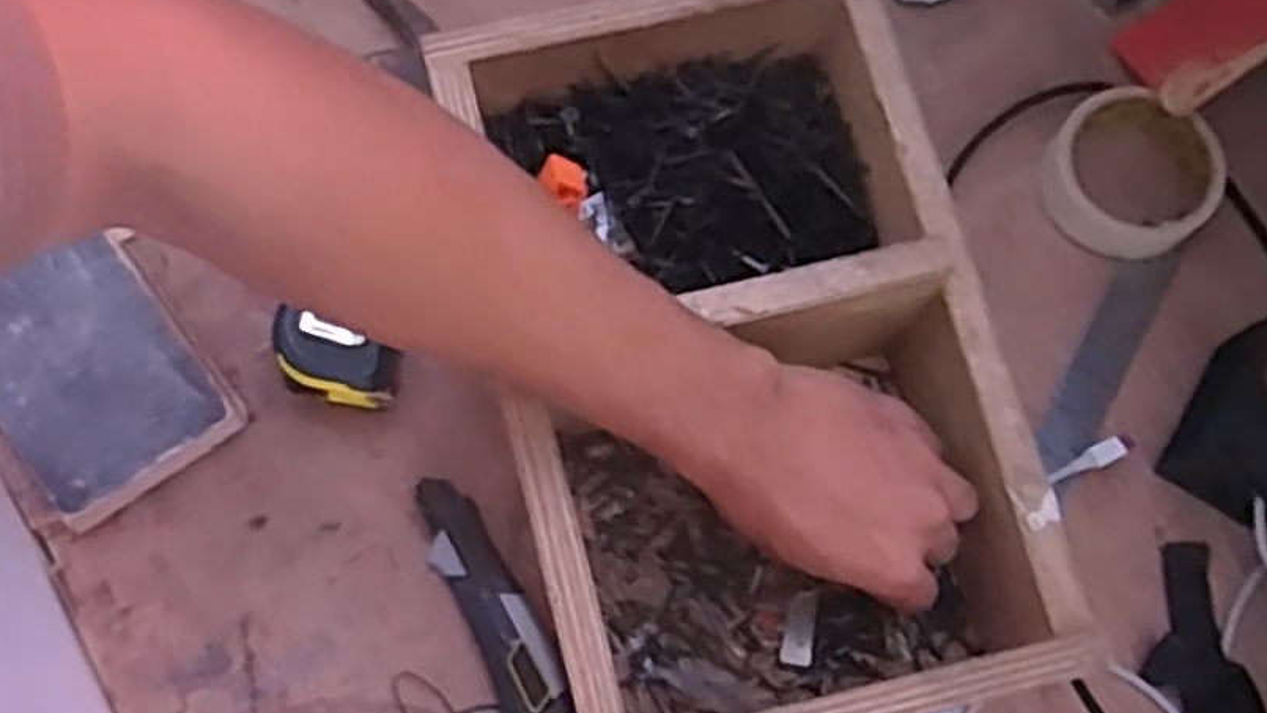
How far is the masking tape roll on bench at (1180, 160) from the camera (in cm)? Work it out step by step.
Endpoints: (1038, 176), (1227, 176)
Actual size ≈ 10.3 cm
Size in pixels = 1227 - 1038 = 189 px
Focal length ≈ 1120 px
Distance = focal length × actual size / size in pixels = 1120 × 10.3 / 189 = 61.0 cm
